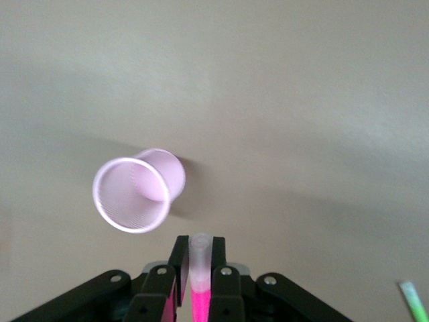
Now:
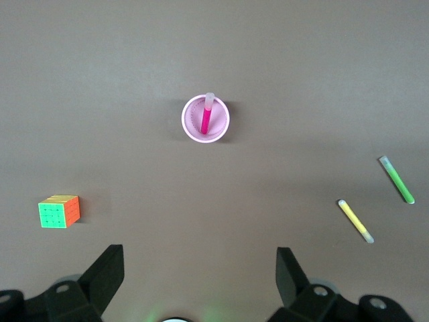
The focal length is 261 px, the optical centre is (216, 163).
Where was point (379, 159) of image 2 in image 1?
[400, 285]
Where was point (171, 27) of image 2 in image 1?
[117, 32]
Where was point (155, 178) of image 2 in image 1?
[71, 240]
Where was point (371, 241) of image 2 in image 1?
out of view
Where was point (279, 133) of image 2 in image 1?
[255, 217]
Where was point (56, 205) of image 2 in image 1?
out of view
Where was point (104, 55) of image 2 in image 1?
[16, 55]
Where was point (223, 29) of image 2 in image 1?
[195, 49]
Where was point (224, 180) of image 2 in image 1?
hidden
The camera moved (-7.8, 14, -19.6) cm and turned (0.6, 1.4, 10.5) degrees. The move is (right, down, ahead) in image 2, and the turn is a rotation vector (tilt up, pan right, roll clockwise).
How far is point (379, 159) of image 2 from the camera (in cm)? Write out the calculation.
Match in image 1: (400, 285)
Lens distortion: small
With the camera's turn undone = (400, 285) rotated by (-0.6, -1.4, -10.5) degrees = (410, 252)
Shift in y = 252 − 159 = 93 px
Pixels from centre = 252 − 163 = 89 px
Depth = (focal length × move down − pixels from centre × move ahead) / shift = (261 × 14 − 89 × (-19.6)) / 93 = (3654 − (-1744.4)) / 93 = 5398.4 / 93 = 58.0 cm
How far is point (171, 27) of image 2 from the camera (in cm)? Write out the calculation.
Match in image 1: (117, 32)
Lens distortion: small
With the camera's turn undone = (117, 32) rotated by (-0.6, -1.4, -10.5) degrees = (88, 55)
Shift in x = 88 − 171 = -83 px
Pixels from centre = 88 − 216 = -128 px
Depth = (focal length × move right − pixels from centre × move ahead) / shift = (261 × (-7.8) − (-128) × (-19.6)) / (-83) = (-2035.8 − 2508.8) / (-83) = -4544.6 / (-83) = 54.8 cm
